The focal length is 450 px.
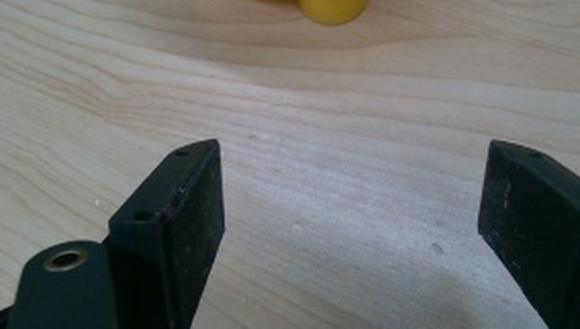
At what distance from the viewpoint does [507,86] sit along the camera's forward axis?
150 mm

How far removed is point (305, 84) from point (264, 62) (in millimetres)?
21

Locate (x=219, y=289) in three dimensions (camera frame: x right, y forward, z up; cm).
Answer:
(-2.0, 13.1, -3.6)

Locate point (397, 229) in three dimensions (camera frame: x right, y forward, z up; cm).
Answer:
(3.2, 13.1, -1.9)

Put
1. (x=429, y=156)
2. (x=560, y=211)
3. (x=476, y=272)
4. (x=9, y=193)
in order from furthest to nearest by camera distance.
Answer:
(x=9, y=193)
(x=429, y=156)
(x=476, y=272)
(x=560, y=211)

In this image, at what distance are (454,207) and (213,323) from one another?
0.255 ft

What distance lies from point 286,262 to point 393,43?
0.306ft

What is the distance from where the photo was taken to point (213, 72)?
0.176m

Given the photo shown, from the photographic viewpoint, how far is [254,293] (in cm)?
12.8

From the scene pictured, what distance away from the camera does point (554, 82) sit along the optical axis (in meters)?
0.147

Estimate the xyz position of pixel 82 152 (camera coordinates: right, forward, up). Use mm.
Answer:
(-75, 166, 5)

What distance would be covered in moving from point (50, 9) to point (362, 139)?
0.548 feet

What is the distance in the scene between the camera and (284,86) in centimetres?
16.6

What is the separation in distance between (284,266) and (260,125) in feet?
0.172

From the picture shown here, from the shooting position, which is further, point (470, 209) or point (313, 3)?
point (313, 3)

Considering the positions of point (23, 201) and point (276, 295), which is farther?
point (23, 201)

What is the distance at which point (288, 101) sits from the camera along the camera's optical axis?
162 mm

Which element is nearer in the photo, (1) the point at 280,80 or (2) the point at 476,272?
(2) the point at 476,272

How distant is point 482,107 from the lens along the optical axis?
147mm

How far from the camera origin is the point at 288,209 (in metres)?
0.140

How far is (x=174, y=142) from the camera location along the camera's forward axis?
16.2 centimetres

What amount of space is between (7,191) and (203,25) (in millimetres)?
98

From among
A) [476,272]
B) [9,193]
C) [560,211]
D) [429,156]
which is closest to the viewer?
[560,211]
